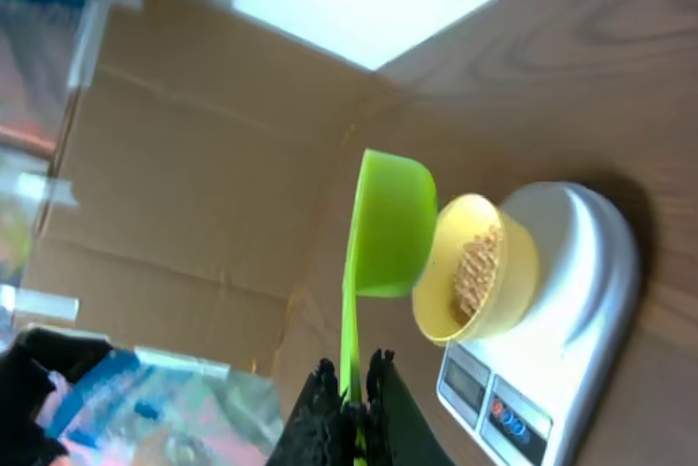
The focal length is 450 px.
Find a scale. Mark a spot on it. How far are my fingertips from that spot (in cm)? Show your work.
Where the fingertips would meet: at (340, 406), depth ≈ 9.5 cm
Scale: at (519, 381), depth ≈ 33.3 cm
Ahead = object depth − fingertip depth = 33.3 − 9.5 = 23.8 cm
Right of the fingertips ≈ 13.4 cm
Down from the fingertips ≈ 6.9 cm
Distance = √(ahead² + right² + down²) = √(23.8² + 13.4² + 6.9²) = 28.2 cm
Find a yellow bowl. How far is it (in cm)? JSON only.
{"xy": [471, 213], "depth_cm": 37.1}
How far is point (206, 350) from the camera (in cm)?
110.9
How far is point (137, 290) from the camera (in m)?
1.037
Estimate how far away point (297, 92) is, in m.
1.032
